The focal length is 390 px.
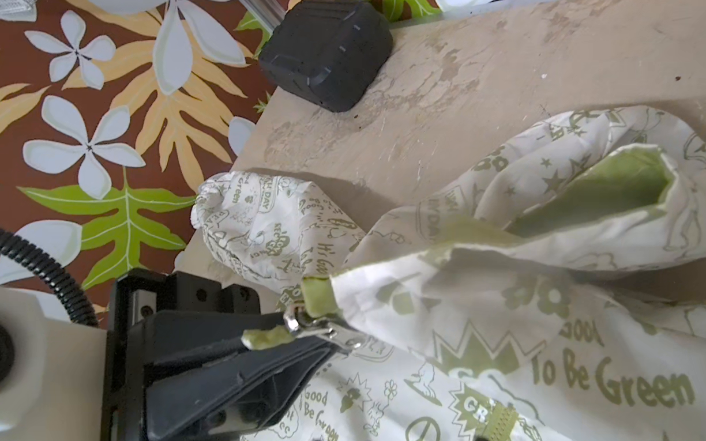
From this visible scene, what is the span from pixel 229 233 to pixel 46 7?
38.6 cm

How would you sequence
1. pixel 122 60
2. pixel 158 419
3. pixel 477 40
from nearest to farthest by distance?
pixel 158 419 < pixel 477 40 < pixel 122 60

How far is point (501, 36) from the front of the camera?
0.436 meters

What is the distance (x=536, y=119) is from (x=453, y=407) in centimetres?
25.4

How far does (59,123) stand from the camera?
62.7cm

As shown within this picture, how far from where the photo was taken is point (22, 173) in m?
0.609

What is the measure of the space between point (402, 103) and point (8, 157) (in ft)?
1.809

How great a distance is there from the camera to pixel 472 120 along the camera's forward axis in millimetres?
408

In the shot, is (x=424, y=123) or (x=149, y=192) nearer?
(x=424, y=123)

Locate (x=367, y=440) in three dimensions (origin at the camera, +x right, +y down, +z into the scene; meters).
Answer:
(0.013, 0.173, 0.319)

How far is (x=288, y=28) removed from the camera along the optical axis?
662 mm

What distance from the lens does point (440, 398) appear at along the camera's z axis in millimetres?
296

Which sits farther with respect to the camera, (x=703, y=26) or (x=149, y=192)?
(x=149, y=192)

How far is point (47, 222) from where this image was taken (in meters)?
0.635

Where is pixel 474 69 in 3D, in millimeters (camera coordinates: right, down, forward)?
(142, -161, 441)

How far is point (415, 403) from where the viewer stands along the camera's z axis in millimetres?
309

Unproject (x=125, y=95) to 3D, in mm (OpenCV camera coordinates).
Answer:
(-359, -184, 676)

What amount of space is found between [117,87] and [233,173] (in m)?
0.219

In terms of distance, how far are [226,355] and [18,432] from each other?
0.062 metres

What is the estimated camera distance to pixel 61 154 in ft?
2.083

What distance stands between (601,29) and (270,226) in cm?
42.5

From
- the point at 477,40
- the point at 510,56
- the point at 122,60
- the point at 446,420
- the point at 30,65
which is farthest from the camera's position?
the point at 122,60

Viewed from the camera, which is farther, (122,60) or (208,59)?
(208,59)
